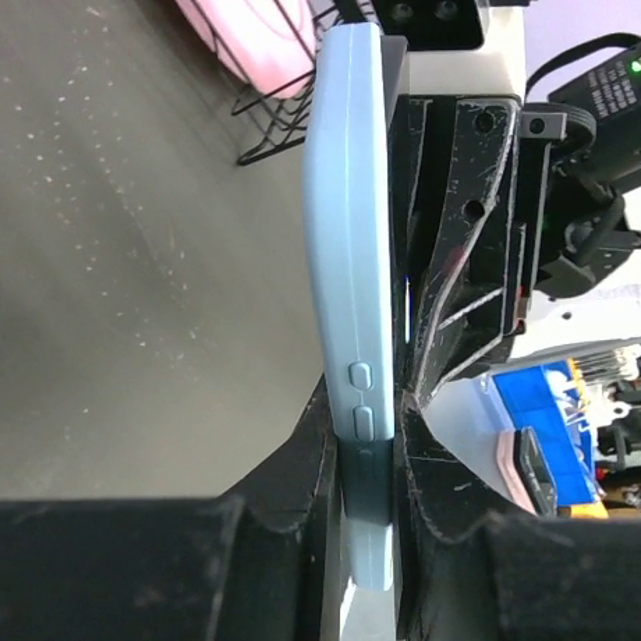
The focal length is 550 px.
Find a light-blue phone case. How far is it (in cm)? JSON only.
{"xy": [350, 251], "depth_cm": 7.9}
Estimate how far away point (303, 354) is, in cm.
46.5
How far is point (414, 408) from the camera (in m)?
0.13
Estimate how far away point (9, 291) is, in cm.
26.0
